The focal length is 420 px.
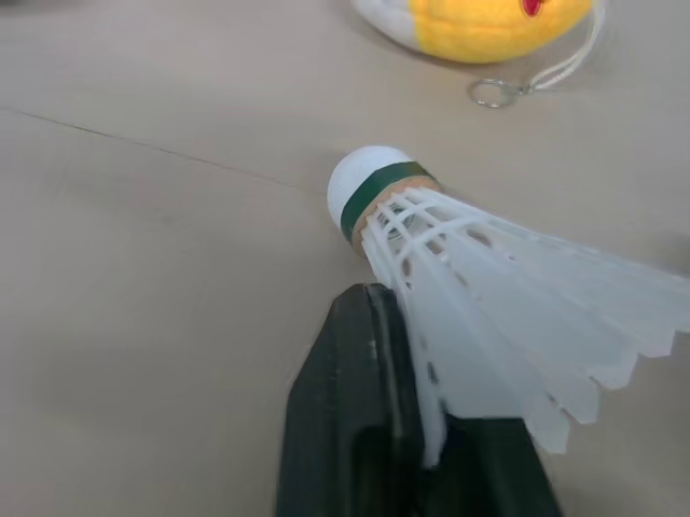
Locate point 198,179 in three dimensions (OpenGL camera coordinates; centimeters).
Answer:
(-5.0, 2.7, -14.3)

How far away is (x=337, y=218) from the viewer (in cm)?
12.1

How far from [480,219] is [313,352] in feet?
0.151

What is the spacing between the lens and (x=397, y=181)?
0.359 feet

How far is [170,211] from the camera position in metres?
0.133

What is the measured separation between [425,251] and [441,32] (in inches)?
5.70

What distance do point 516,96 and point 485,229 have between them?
138mm

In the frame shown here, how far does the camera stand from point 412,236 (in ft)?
0.307

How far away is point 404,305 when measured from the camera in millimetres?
79

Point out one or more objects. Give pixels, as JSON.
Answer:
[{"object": "shuttlecock", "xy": [474, 285]}]

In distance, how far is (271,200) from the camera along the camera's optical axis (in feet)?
0.446

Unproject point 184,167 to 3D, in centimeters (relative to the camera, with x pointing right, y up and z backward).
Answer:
(-5.6, 3.2, -14.7)

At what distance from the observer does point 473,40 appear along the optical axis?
186 mm

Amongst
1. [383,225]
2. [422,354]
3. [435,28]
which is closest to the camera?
[422,354]

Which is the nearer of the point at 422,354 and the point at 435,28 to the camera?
the point at 422,354

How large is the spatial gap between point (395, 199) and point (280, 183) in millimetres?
50

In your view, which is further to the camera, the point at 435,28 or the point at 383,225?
the point at 435,28

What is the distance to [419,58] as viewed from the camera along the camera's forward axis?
212 mm
